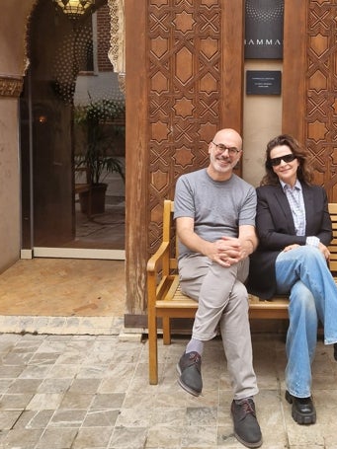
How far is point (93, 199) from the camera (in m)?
7.180
